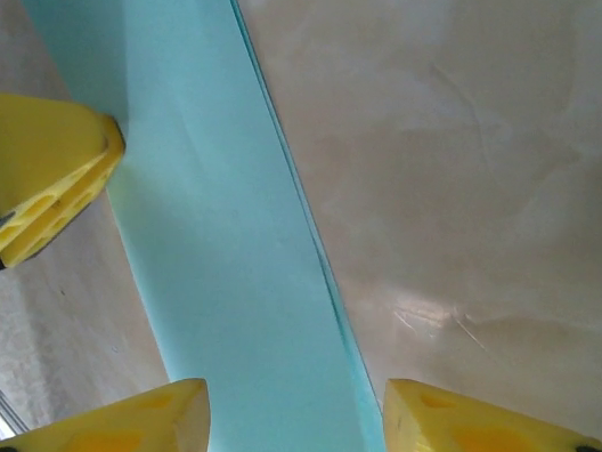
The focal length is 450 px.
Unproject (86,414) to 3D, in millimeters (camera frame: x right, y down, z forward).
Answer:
(-35, 31, 72)

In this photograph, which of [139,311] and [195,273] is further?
[139,311]

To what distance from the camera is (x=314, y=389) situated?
128 millimetres

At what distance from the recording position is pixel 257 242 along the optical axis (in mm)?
126

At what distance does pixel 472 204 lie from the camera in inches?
3.24

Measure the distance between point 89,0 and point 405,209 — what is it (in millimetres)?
128

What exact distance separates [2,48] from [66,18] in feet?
0.249

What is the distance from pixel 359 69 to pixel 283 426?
0.365ft

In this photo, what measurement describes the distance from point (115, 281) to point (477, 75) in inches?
6.89

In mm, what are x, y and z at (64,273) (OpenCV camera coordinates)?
(-130, 26, 243)

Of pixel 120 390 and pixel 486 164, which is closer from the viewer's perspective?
pixel 486 164

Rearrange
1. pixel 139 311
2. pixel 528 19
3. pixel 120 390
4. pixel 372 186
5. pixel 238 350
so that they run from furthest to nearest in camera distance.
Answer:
pixel 120 390
pixel 139 311
pixel 238 350
pixel 372 186
pixel 528 19

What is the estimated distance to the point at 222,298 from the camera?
14.5cm

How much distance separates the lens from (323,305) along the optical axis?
0.116 m

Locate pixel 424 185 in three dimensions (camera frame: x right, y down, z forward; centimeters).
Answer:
(2.4, -0.8, 8.7)

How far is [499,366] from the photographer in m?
0.088

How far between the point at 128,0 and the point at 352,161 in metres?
0.090

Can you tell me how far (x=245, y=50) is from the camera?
0.354ft

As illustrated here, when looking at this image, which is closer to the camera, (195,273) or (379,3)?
(379,3)

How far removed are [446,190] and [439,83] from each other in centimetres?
1.9

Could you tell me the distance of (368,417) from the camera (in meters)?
0.116

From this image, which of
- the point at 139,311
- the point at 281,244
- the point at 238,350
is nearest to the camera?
the point at 281,244

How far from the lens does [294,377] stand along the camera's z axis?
132 millimetres
